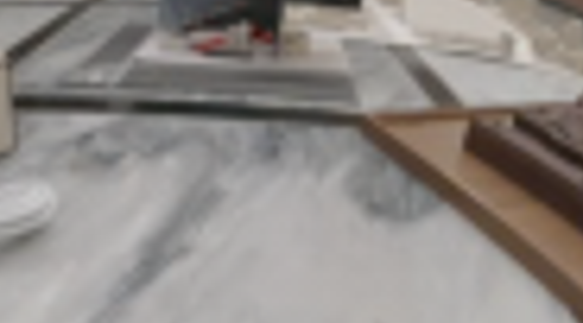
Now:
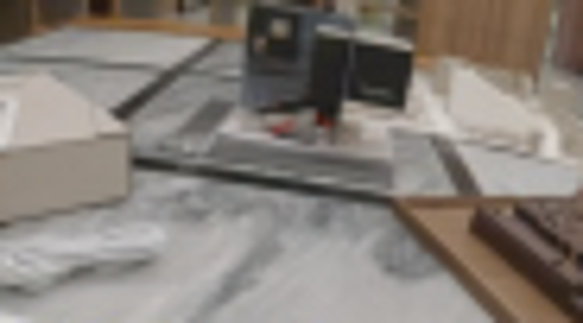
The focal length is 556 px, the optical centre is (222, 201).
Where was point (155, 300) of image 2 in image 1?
[43, 294]
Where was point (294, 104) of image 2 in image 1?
[224, 18]
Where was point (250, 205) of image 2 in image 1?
[176, 140]
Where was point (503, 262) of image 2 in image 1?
[518, 189]
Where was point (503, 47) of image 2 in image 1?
out of view
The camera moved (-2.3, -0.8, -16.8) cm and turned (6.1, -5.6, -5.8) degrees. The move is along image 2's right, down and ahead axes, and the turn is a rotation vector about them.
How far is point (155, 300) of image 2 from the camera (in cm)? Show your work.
Same point in image 1: (43, 294)
Lens distortion: too large to triangulate
Depth by eye: about 49.3 cm
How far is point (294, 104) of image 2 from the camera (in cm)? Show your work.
Same point in image 1: (224, 18)
Lens distortion: too large to triangulate
Depth by eye: about 99.3 cm
